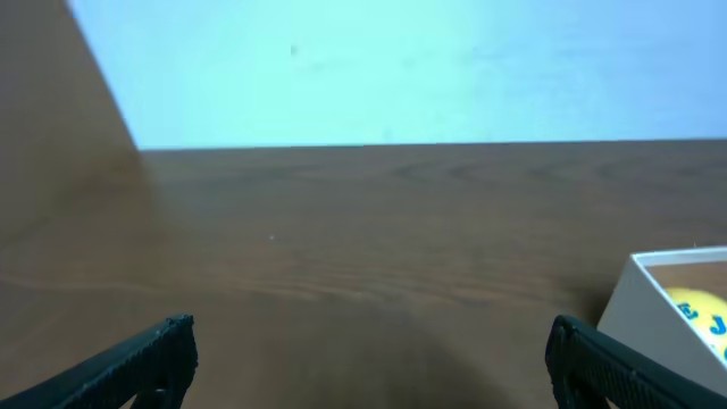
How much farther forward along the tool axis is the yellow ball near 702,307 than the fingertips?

Approximately 4.2 inches.

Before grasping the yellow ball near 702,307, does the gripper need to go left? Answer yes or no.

No.

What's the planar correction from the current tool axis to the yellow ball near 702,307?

8.3 inches to the right, then 3.4 inches down.

